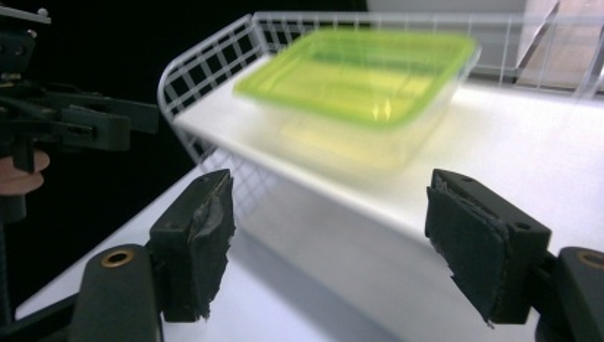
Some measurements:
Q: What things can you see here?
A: I can see a clear plastic container with a green lid, a white shelf with white wire mesh around it, black gripper fingers, and another dark mechanical device on the left.
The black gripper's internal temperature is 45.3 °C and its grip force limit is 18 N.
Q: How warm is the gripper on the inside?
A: The gripper's internal temperature is 45.3 °C.
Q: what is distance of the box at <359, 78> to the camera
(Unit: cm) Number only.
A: 25.2
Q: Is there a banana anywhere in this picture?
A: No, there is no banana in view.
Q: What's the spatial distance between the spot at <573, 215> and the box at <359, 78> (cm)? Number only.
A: 16.2
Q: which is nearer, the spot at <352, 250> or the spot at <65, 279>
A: spot at <352, 250>
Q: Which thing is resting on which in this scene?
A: A green-lidded container on a white shelf
